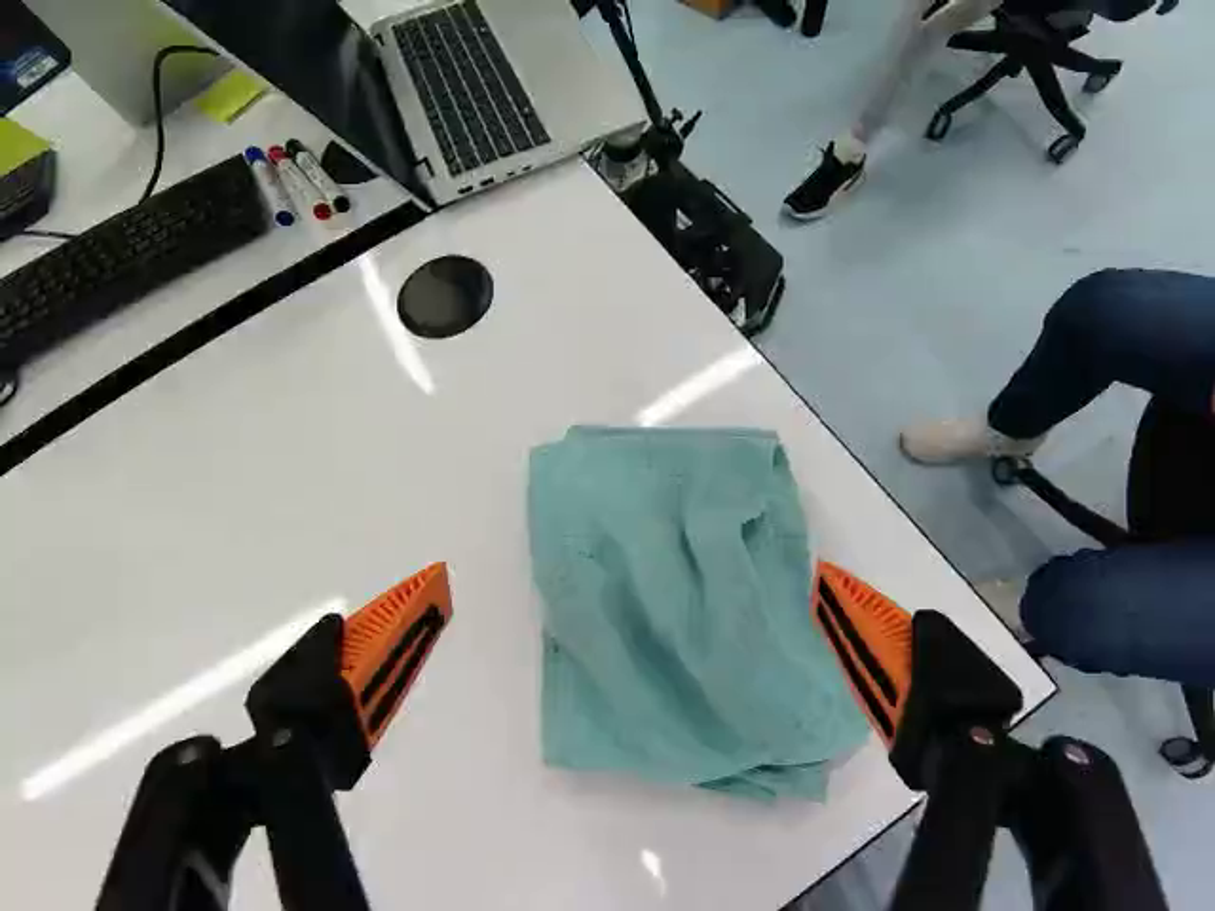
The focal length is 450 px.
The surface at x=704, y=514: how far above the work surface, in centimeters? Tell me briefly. It's 3.8cm up.
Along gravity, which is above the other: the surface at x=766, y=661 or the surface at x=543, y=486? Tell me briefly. It's the surface at x=766, y=661.
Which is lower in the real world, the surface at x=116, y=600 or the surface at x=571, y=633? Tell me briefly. It's the surface at x=116, y=600.
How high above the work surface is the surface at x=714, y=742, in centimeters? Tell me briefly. It's 2.5cm up.
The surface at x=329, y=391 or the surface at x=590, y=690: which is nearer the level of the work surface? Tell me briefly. The surface at x=329, y=391 is lower.
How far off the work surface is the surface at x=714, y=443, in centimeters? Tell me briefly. Its height is 1.9cm.
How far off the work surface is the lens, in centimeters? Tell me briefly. It's 32.3cm up.
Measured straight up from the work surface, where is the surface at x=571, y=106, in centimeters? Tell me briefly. Its height is 1.9cm.
